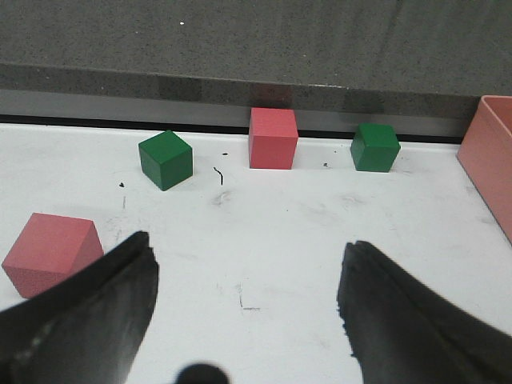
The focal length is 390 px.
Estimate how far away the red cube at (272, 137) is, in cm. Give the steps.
Real span ≈ 8.3 cm
Endpoints: (271, 168), (274, 108)
Apparent span = sqrt((274 - 271)^2 + (168 - 108)^2) = 60 px
Distance = focal length * real span / apparent span = 390 * 8.3 / 60 = 54.0 cm
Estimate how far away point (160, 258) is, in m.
0.430
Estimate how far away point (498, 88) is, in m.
0.577
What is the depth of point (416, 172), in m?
0.572
